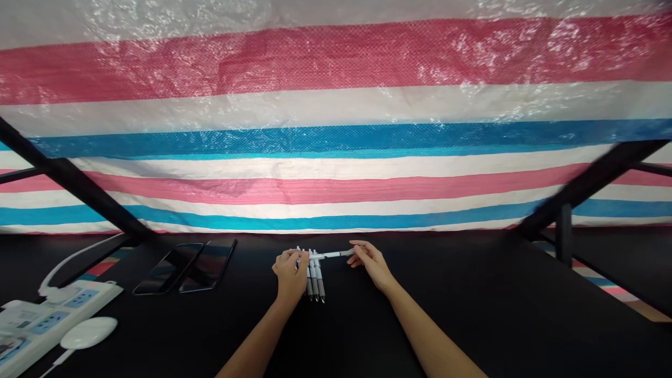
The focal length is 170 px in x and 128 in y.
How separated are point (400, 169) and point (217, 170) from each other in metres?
0.36

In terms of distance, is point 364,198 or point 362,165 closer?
point 362,165

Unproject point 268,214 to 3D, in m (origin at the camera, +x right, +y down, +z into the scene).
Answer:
(-0.153, 0.076, 0.373)

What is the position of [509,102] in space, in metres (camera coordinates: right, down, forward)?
(0.237, -0.157, 0.252)

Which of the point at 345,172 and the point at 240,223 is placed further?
the point at 240,223

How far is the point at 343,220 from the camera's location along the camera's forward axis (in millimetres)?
417

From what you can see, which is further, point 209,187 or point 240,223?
point 240,223

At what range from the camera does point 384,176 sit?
0.33 metres

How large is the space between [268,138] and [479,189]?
435 millimetres

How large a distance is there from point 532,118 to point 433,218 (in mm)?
297

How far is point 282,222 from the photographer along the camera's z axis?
0.41 meters

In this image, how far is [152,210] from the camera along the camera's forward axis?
424 millimetres

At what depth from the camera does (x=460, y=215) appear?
45.5cm

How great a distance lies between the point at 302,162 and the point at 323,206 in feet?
0.42

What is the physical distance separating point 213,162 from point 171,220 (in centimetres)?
30.0

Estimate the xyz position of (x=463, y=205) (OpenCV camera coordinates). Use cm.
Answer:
(29.3, 5.0, 41.4)

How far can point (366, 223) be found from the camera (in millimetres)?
436

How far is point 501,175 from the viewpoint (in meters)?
0.36

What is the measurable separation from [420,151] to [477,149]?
95 mm

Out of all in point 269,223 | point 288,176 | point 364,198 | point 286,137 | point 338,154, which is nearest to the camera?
point 286,137

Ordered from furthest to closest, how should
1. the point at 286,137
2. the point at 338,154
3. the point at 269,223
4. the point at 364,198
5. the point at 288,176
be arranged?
the point at 269,223 > the point at 364,198 > the point at 288,176 > the point at 338,154 > the point at 286,137

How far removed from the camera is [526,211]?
51.4 centimetres

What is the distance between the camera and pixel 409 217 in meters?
0.43
